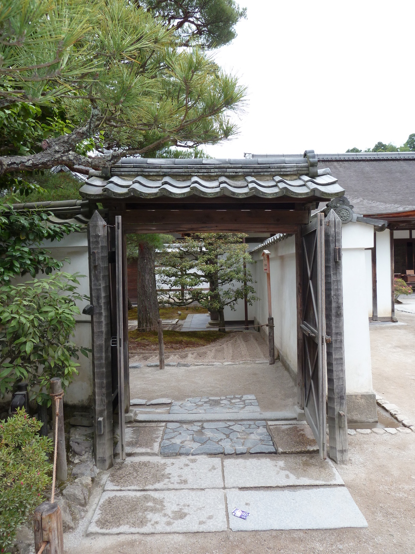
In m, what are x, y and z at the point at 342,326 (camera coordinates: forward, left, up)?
(3.92, -1.50, -0.54)

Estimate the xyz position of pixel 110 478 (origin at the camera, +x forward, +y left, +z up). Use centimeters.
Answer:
(370, 102, -210)

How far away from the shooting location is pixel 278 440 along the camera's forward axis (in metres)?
4.35

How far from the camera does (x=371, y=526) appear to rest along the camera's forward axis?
9.77 ft

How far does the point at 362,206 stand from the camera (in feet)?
41.9

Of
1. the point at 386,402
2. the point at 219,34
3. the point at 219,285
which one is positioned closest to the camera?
the point at 386,402

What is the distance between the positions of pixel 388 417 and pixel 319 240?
3161mm

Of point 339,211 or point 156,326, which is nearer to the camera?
point 339,211

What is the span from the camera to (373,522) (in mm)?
3016

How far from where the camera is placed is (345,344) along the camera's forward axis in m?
4.80

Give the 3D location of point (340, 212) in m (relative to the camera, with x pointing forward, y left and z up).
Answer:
(4.49, -1.68, 0.82)

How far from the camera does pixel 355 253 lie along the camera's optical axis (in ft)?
15.5

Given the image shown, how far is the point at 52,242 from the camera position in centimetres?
468

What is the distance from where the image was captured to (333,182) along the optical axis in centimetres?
423

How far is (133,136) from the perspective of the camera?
5855mm

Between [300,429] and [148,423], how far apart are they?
2.07 m

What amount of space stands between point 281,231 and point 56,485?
157 inches

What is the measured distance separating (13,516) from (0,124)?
148 inches

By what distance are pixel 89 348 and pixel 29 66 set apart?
333 cm

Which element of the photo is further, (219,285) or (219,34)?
(219,285)

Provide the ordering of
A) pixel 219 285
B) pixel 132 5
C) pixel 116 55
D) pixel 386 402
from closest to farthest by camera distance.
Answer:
pixel 116 55
pixel 132 5
pixel 386 402
pixel 219 285

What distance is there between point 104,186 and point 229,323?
9.99 meters

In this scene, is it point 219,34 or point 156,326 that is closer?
point 219,34
